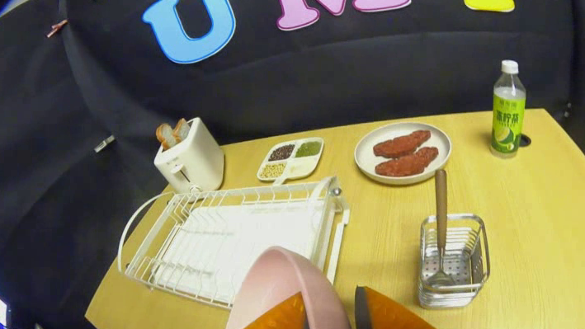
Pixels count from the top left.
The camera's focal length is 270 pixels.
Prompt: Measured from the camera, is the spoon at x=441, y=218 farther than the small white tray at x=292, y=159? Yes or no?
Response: No.

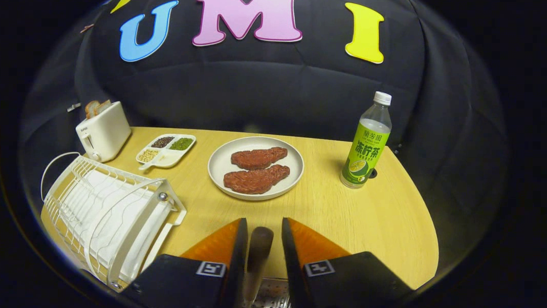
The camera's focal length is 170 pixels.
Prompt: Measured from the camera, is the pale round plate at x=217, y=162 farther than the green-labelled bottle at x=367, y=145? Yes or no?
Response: Yes.

